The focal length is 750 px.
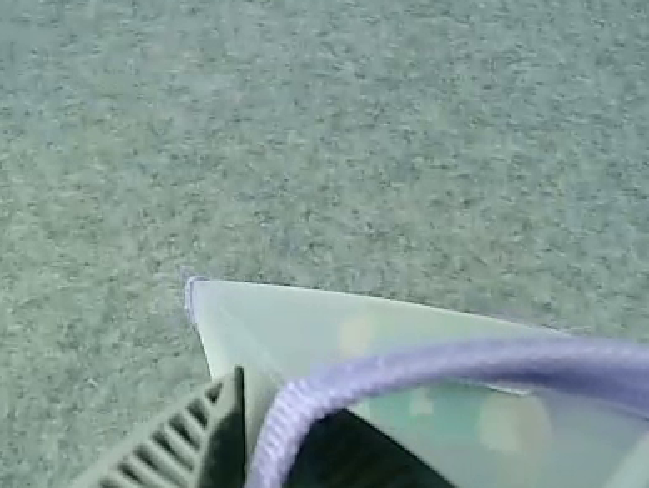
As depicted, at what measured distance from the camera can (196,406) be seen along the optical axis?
0.119 metres

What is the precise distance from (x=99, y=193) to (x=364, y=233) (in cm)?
12.5

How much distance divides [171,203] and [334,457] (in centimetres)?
25.6

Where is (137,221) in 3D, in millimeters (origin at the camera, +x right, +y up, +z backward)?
(-85, 10, -343)

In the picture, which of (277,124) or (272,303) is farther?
(277,124)

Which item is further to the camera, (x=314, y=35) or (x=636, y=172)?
(x=314, y=35)

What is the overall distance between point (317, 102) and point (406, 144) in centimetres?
5.3

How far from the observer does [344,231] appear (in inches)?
13.64

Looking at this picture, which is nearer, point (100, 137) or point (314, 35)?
point (100, 137)

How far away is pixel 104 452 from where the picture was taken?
0.275 metres

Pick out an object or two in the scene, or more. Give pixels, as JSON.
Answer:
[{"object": "pouch", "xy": [461, 410]}]

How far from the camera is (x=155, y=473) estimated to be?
9.9cm

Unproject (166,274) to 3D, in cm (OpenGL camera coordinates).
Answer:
(-6.9, -1.3, -32.6)

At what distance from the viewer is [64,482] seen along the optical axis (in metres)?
0.268

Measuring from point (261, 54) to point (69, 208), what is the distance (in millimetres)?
141

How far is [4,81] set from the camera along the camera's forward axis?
39.3 cm

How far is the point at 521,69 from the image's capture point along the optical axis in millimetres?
423

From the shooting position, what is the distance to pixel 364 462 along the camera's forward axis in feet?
0.357
